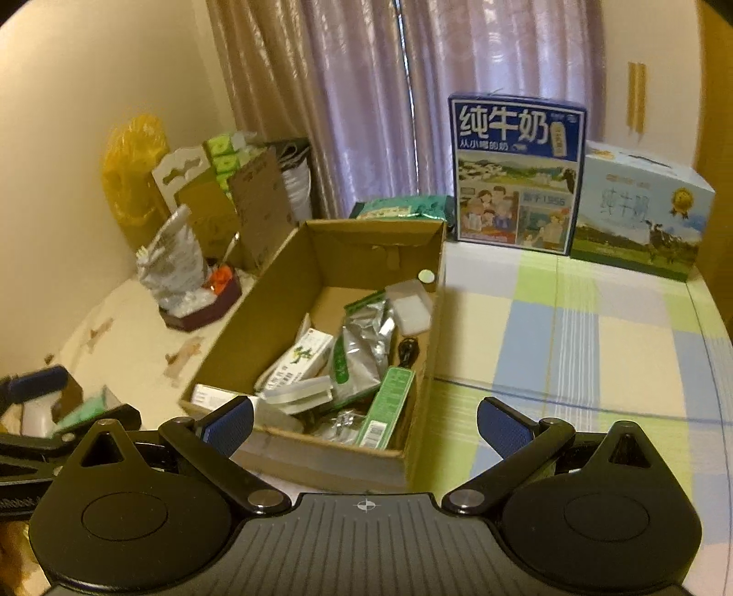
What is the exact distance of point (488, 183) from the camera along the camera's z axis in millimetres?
522

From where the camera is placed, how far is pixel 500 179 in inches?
19.99

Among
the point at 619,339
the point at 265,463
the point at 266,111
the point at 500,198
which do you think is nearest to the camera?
the point at 265,463

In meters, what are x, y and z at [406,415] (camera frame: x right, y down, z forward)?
(0.041, 0.100, 0.336)

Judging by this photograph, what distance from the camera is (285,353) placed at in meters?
0.44

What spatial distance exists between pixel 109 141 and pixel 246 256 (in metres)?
0.91

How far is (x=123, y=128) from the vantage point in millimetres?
1087

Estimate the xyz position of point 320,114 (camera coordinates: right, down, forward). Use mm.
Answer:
(-207, -934, 1378)

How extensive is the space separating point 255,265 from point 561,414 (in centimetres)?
110.5

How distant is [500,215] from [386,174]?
115.0 centimetres

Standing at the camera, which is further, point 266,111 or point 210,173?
point 266,111

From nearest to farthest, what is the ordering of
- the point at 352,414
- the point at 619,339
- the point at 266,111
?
1. the point at 352,414
2. the point at 619,339
3. the point at 266,111

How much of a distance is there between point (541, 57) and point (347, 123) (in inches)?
36.76

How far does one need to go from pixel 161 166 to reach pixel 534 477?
1494 mm

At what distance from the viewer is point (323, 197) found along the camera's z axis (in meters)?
1.66

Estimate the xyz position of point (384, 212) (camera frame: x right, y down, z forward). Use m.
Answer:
(0.036, -0.200, 0.642)

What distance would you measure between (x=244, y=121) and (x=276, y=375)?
1.72 m

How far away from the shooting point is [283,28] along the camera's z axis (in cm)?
112.9

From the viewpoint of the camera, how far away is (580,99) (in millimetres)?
947

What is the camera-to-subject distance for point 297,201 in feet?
4.91

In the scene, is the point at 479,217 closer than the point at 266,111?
Yes

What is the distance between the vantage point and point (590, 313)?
0.44 metres

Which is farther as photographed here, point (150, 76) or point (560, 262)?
point (150, 76)
